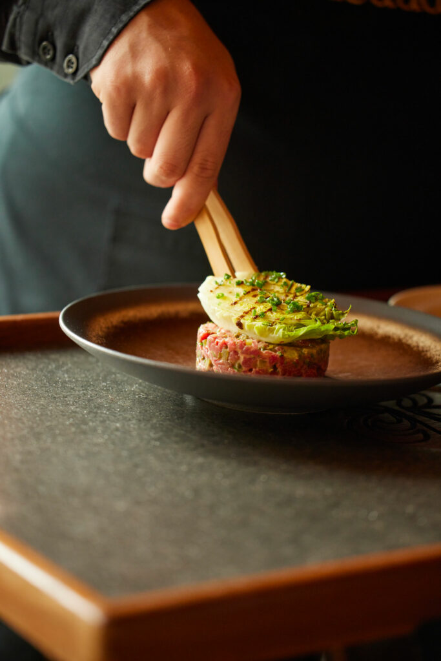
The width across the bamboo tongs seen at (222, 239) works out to 28 mm.
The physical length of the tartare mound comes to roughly 81 mm.
